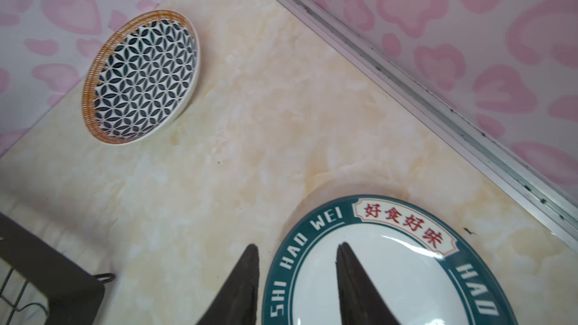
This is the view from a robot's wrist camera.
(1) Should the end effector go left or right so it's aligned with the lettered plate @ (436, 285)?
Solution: right
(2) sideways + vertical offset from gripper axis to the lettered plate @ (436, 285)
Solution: right by 12.4 cm, down by 10.7 cm
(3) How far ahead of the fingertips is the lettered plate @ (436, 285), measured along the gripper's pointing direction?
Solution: approximately 5.1 cm
